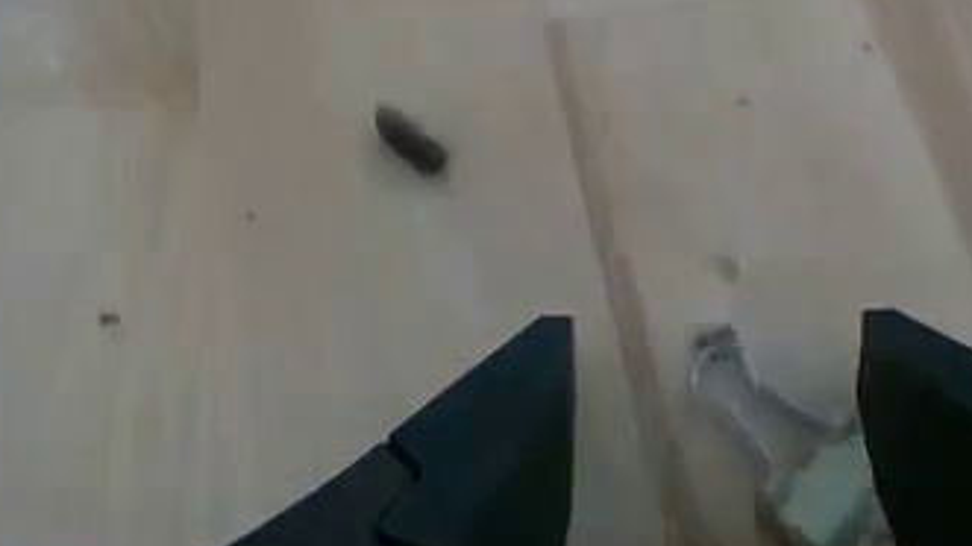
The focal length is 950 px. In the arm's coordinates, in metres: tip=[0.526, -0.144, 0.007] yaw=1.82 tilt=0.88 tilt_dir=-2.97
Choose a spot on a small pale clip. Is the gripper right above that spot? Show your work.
Small pale clip: pixel (785, 456)
Going straight down, the gripper lands at: (706, 351)
Gap right in the picture ≈ 0.008 m
Gap up in the picture ≈ -0.011 m
Picture right, in the arm's axes = (cos(yaw), sin(yaw)) = (cos(1.82), sin(1.82)) = (-0.247, 0.969)
Picture up, in the arm's axes = (-sin(yaw), cos(yaw)) = (-0.969, -0.247)
Move = gap right × picture right + gap up × picture up = 0.008 × (-0.247, 0.969) + (-0.011) × (-0.969, -0.247) = (0.009, 0.010) m
Target = tip + move = (0.526, -0.144) + (0.009, 0.010) = (0.535, -0.134) m
Distance to move = √(0.009² + 0.010²) = 0.013 m
Lined up (within 0.02 m)? 0.013 < 0.02, so yes
